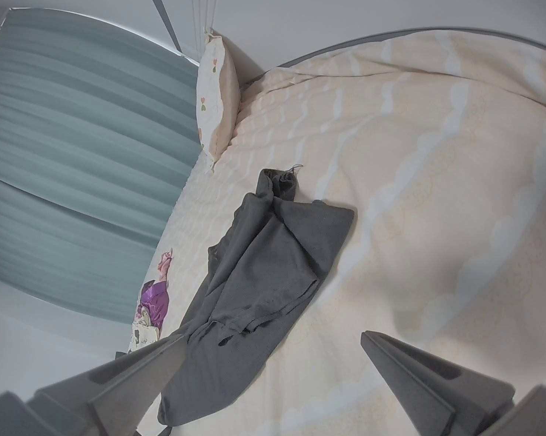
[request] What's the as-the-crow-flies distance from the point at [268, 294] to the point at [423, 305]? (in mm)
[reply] Estimated: 124 millimetres.
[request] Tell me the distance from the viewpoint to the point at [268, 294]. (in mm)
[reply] Maybe 166 millimetres.
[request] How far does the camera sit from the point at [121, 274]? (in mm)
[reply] Depth: 1698 millimetres.
